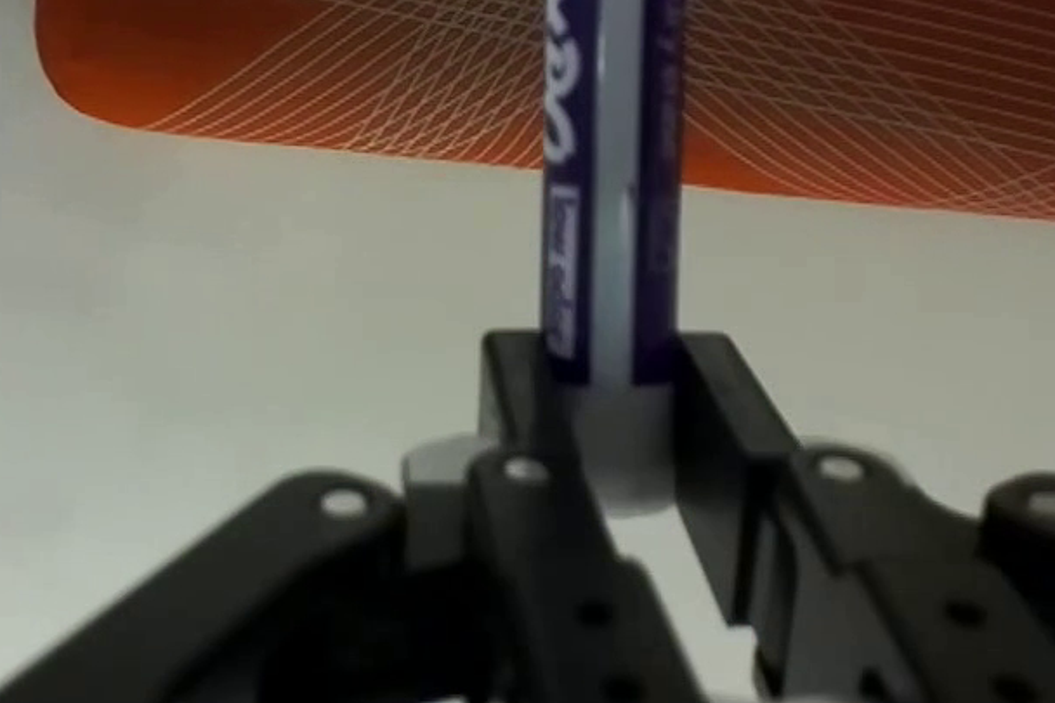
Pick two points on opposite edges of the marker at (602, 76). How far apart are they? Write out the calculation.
Physical span: about 1.7 cm
Edge pixels: (545, 75), (680, 79)
Span in pixels = sqrt((680 - 545)^2 + (79 - 75)^2) = 135 px
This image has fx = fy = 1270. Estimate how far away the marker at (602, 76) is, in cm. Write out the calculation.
Distance from the camera = focal length * physical span / span in pixels = 1270 * 1.7 / 135 = 16.0 cm
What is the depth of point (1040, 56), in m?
1.039
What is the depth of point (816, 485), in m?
0.125
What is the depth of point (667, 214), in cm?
16.5
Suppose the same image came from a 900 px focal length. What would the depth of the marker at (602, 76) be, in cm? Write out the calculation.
Distance from the camera = focal length * physical span / span in pixels = 900 * 1.7 / 135 = 11.3 cm
